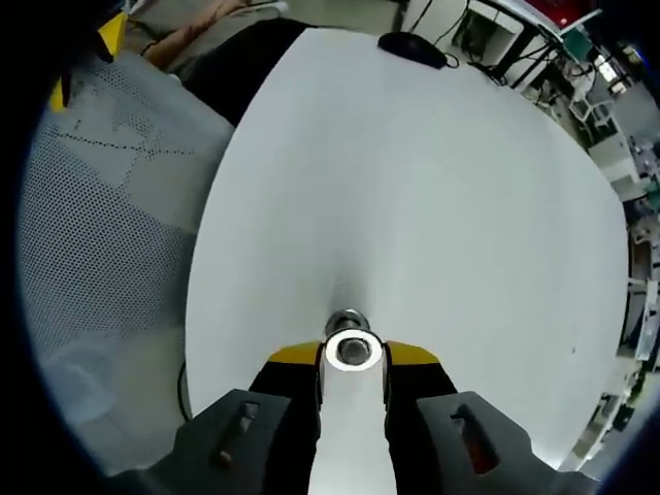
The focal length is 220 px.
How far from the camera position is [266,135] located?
0.205 meters

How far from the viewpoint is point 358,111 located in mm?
213

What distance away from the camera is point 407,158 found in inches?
8.20

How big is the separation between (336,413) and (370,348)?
0.383 ft

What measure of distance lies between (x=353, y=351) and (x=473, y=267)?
155mm

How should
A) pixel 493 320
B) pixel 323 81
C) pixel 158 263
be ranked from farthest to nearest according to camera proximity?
pixel 323 81, pixel 493 320, pixel 158 263

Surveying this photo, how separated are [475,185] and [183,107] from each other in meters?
0.327

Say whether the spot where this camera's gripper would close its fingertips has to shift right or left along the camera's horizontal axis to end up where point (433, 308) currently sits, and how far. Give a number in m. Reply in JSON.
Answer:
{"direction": "right", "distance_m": 0.073}

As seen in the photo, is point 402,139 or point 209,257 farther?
point 402,139

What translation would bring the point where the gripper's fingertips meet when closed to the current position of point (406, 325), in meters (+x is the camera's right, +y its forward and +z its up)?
(0.046, 0.060, -0.016)

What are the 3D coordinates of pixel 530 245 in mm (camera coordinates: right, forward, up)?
(240, 207, 3)

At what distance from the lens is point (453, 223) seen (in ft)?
0.664

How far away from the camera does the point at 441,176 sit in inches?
8.19

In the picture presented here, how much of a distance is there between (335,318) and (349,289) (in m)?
0.028

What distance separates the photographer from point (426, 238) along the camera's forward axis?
0.651ft

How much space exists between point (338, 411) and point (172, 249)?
0.246 m

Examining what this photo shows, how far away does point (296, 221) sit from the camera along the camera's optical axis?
19.4 centimetres

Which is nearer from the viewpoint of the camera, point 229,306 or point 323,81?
point 229,306

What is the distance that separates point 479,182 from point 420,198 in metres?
0.086

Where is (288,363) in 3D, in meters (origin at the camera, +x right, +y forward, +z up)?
(-0.023, 0.079, -0.048)

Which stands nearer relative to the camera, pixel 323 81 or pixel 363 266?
pixel 363 266

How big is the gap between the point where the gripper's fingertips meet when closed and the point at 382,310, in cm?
6.4

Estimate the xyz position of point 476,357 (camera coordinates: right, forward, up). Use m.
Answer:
(0.146, 0.187, -0.121)

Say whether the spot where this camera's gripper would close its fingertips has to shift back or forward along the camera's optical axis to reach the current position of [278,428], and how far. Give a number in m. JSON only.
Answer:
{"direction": "back", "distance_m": 0.086}

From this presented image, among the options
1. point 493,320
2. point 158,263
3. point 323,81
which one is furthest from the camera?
point 323,81

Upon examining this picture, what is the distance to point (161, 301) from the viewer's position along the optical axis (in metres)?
0.172

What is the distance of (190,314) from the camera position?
177mm
